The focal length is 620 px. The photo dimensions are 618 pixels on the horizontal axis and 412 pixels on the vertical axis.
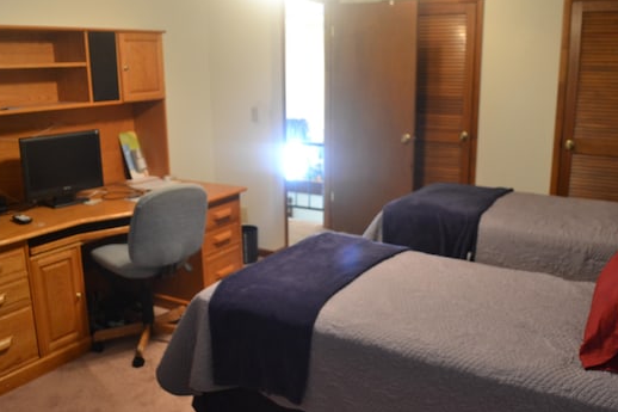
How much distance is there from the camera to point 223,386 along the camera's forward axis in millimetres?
2374

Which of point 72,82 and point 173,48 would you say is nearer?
point 72,82

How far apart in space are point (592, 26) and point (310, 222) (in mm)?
2894

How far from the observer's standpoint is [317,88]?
7377mm

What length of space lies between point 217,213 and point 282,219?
1.13 meters

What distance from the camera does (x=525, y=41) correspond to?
4353 mm

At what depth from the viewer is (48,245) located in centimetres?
304

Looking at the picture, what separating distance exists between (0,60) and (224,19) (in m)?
1.76

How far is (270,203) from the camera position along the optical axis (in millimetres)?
4787

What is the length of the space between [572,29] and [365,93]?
1.56 m

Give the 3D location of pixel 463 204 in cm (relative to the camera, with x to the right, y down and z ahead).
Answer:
(90, -1, 358)

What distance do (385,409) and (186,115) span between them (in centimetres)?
310

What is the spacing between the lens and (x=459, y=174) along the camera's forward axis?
4.79m

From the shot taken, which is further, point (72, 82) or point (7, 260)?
point (72, 82)

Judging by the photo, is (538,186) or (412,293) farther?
(538,186)

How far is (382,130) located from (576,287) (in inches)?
108

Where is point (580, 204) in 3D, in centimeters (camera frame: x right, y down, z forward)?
(162, -1, 364)

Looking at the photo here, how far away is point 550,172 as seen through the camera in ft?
14.6

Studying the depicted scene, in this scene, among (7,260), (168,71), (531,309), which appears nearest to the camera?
(531,309)

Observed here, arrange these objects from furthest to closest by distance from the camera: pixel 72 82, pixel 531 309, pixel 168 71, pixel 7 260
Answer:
pixel 168 71
pixel 72 82
pixel 7 260
pixel 531 309

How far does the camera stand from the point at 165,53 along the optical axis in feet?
14.1

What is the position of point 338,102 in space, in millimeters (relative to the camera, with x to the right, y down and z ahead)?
(241, -852, 5074)

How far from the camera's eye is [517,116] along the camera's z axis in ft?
14.7
